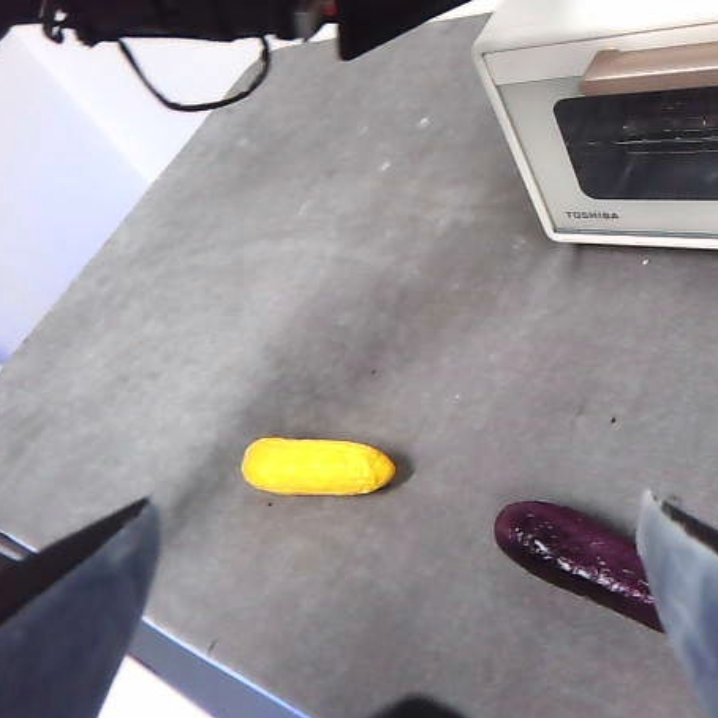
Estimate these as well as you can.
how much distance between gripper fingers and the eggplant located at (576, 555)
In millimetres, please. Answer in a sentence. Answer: From the end effector fingertips to the eggplant located at (576, 555) it is 302 mm.
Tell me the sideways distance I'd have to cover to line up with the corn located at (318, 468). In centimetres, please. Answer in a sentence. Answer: Laterally, the corn located at (318, 468) lies away from the gripper tips by 6.5 cm to the left.
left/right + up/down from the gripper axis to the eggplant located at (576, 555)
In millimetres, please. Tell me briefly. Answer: Move 97 mm to the right and 172 mm down.
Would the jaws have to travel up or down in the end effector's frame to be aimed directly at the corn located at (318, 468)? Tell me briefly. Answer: You'd move down.
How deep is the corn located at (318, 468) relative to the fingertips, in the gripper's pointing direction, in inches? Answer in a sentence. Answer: Along where the gripper points, the separation between its tips and the corn located at (318, 468) is 13.8 in.
